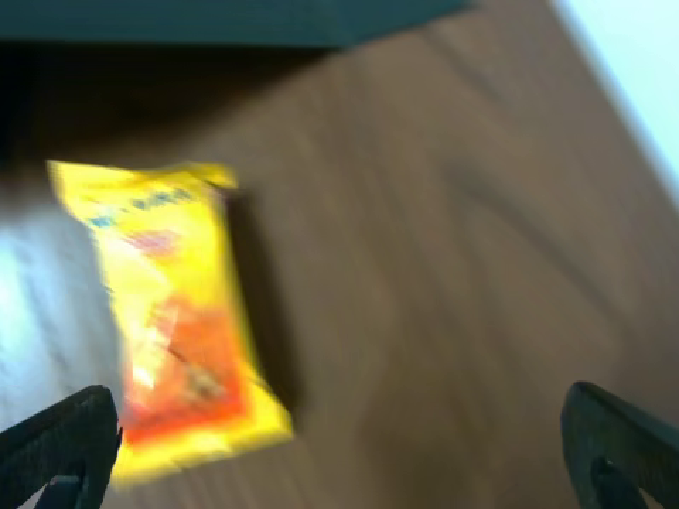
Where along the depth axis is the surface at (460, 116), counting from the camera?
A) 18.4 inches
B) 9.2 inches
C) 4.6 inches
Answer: B
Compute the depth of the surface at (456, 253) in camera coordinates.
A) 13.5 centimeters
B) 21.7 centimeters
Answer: B
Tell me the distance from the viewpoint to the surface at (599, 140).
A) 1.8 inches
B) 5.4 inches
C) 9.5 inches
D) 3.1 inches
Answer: C
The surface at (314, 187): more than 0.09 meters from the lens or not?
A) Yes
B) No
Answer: A
